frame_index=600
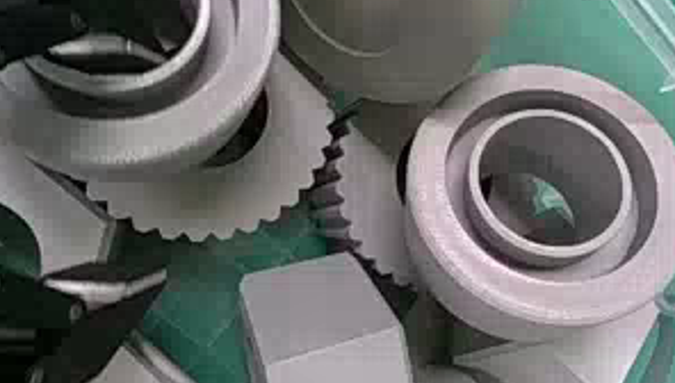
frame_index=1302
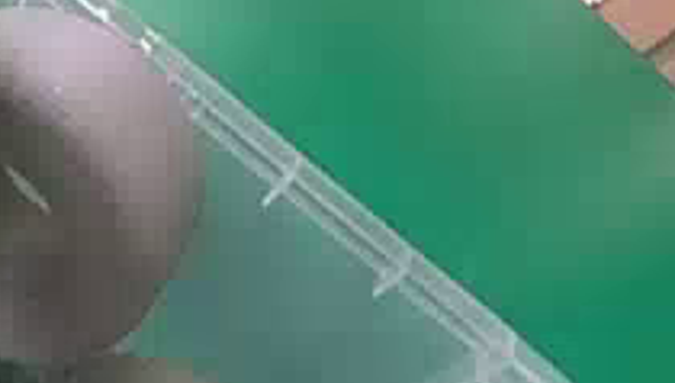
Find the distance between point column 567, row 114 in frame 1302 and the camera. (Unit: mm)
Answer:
770 millimeters
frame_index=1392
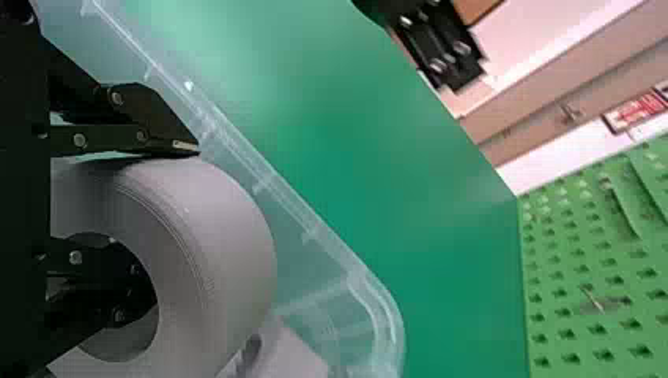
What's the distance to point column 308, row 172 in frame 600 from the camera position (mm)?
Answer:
211 millimeters
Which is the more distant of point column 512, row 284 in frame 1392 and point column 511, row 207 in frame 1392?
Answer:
Point column 511, row 207 in frame 1392
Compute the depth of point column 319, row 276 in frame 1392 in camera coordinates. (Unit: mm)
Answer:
258 millimeters
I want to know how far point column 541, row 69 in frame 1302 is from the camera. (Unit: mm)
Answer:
800 millimeters
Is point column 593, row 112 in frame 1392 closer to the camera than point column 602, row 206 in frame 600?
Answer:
No
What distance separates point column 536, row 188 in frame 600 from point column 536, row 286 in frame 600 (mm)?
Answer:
96 millimeters
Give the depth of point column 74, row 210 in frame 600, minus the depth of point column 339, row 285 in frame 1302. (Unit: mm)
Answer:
-56 millimeters
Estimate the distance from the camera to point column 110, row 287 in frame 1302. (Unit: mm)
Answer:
185 millimeters
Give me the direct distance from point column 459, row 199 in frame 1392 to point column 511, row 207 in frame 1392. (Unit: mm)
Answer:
305 millimeters
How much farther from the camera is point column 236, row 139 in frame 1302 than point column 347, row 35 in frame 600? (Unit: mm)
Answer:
29 millimeters
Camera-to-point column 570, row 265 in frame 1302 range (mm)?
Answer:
595 millimeters
